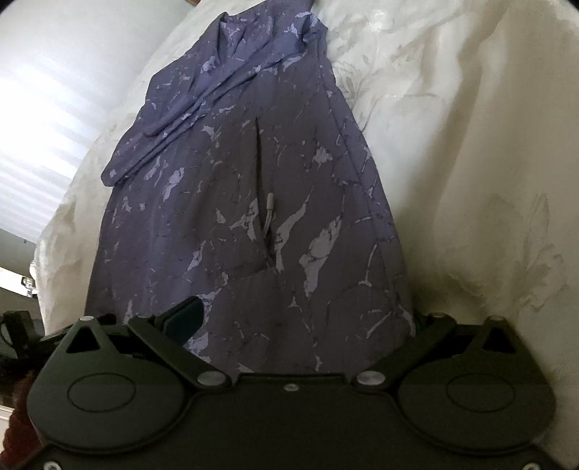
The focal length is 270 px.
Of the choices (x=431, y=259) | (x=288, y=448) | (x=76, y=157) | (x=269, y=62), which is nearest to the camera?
(x=288, y=448)

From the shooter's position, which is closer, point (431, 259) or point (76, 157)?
point (431, 259)

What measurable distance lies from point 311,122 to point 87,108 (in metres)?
1.600

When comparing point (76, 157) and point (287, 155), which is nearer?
point (287, 155)

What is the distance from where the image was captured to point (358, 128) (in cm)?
17.0

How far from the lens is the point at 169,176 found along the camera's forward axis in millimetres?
324

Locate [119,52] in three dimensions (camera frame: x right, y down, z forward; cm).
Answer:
(-101.6, -109.7, 103.7)

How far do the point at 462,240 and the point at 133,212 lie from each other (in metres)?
0.421

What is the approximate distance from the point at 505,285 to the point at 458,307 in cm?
2.6

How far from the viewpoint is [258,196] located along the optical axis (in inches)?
8.12

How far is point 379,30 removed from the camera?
190mm

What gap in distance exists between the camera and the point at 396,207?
0.457ft

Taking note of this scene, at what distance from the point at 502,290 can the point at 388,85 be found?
0.158m

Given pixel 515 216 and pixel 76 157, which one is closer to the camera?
pixel 515 216

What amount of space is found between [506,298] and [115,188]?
0.617 m

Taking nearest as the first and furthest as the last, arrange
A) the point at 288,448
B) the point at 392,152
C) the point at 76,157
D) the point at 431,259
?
the point at 288,448
the point at 431,259
the point at 392,152
the point at 76,157

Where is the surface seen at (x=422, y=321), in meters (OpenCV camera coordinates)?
(0.048, 0.031, 0.090)

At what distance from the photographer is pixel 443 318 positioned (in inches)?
3.26

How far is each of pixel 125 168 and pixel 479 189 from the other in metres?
0.543

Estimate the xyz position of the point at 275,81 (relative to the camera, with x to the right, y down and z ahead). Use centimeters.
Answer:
(-1.9, -17.0, 25.2)

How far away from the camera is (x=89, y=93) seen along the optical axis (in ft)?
3.355

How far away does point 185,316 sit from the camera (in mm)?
111

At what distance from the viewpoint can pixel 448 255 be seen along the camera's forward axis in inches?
4.51
